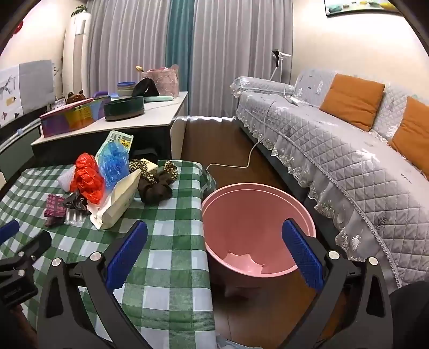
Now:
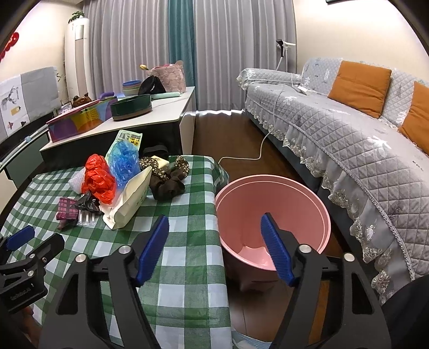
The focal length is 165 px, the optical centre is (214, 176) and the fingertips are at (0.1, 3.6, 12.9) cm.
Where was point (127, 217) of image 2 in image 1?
[115, 218]
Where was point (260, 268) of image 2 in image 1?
[246, 275]
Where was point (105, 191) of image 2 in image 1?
[94, 191]
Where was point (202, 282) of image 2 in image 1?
[186, 286]
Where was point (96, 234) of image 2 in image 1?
[83, 233]
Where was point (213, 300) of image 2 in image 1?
[197, 304]
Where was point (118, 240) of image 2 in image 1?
[104, 241]
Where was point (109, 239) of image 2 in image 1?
[95, 240]
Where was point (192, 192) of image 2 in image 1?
[180, 197]
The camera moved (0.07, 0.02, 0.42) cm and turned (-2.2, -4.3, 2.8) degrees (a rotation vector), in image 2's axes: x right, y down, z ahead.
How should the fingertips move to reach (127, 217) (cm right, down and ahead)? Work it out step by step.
Same point in image 1: (115, 218)
Lens distortion: too large to triangulate
Depth by eye ≈ 22.5 cm
Right of the camera ≈ -13.4 cm
Down from the camera ≈ 6.4 cm
From the fingertips = (right, down, depth) − fingertips = (-13.4, 6.4, 22.5) − (0.1, 3.6, 12.9) = (-13.5, 2.8, 9.6) cm
Is that point where the fingertips would close? no
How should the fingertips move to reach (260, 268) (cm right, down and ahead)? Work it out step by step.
Same point in image 1: (246, 275)
Lens distortion: too large to triangulate
Depth by eye ≈ 20.9 cm
Right of the camera ≈ 6.8 cm
Down from the camera ≈ 13.6 cm
From the fingertips = (right, down, depth) − fingertips = (6.8, 13.6, 20.9) − (0.1, 3.6, 12.9) = (6.7, 10.0, 8.0) cm
Is that point where the fingertips would close? no
